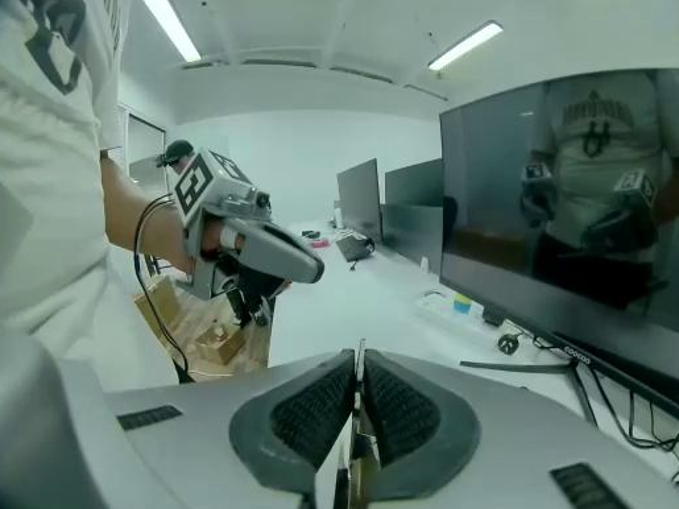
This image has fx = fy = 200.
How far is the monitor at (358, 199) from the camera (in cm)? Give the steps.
Actual size ≈ 35.8 cm
Endpoints: (356, 166), (362, 233)
Apparent size = √((362 − 356)² + (233 − 166)²) = 67 px
Depth = focal length × actual size / apparent size = 200 × 35.8 / 67 = 106.9 cm
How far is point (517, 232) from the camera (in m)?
0.258
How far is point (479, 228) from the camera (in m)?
0.324
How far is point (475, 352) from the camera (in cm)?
35.4
